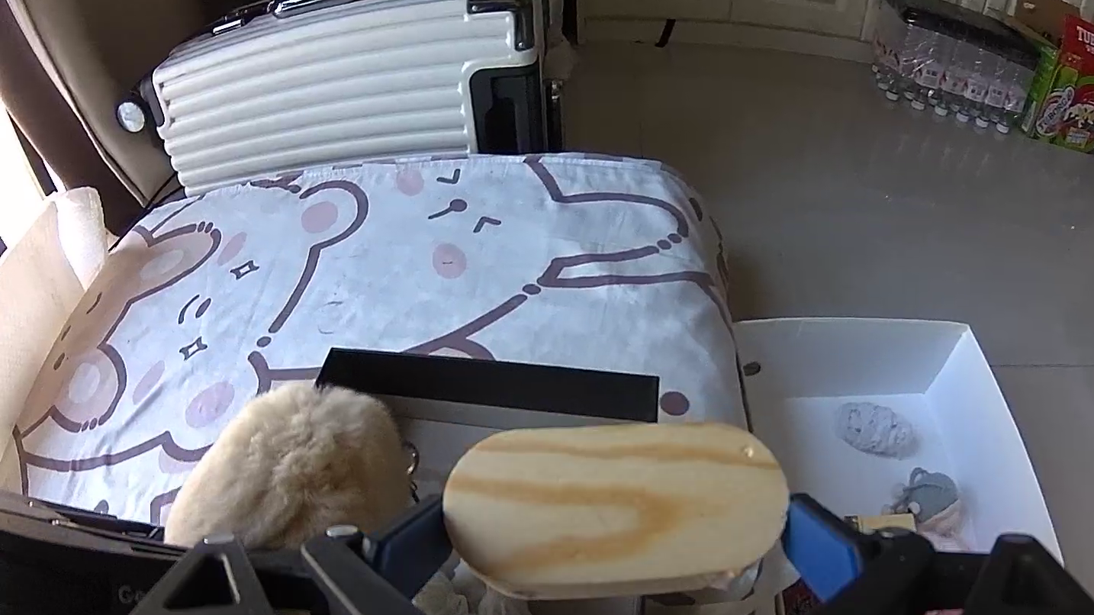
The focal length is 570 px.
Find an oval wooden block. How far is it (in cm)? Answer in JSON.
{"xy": [603, 509], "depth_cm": 12.7}
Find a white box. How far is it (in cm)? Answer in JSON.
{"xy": [802, 368], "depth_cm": 55.0}
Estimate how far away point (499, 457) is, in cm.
13.3
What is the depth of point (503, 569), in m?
0.12
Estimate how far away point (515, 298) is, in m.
0.44
